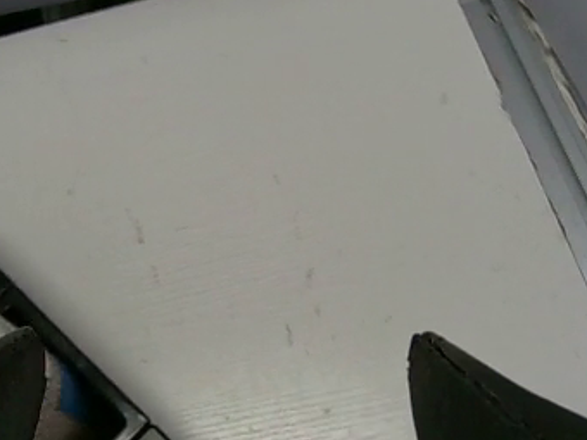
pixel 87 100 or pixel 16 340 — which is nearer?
pixel 16 340

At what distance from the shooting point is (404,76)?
522 mm

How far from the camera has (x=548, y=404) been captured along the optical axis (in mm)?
102

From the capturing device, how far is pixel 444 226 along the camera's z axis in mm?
458

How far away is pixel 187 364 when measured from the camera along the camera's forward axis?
1.404 feet

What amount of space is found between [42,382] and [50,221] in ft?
1.220

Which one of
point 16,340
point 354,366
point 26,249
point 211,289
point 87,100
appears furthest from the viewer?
point 87,100

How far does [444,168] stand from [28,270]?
0.304 metres

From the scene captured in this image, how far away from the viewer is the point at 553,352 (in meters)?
0.409

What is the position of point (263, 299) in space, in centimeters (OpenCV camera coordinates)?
(-2.0, 5.3, 44.5)

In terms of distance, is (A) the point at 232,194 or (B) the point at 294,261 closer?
(B) the point at 294,261

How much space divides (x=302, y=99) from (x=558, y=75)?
20.3cm

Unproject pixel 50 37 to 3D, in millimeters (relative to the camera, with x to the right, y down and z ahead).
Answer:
(-210, -158, 584)

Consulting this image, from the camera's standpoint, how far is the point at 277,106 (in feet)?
1.712

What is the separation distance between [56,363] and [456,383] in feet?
0.898

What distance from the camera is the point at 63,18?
0.616 metres

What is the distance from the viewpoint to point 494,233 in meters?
0.452

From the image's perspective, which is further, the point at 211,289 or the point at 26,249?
the point at 26,249

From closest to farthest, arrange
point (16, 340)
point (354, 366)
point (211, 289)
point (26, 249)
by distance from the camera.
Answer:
1. point (16, 340)
2. point (354, 366)
3. point (211, 289)
4. point (26, 249)

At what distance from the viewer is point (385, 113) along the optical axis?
50.8cm

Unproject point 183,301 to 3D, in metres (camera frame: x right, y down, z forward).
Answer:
(-0.074, 0.055, 0.450)

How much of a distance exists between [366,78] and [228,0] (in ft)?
0.477

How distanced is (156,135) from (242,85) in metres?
0.078
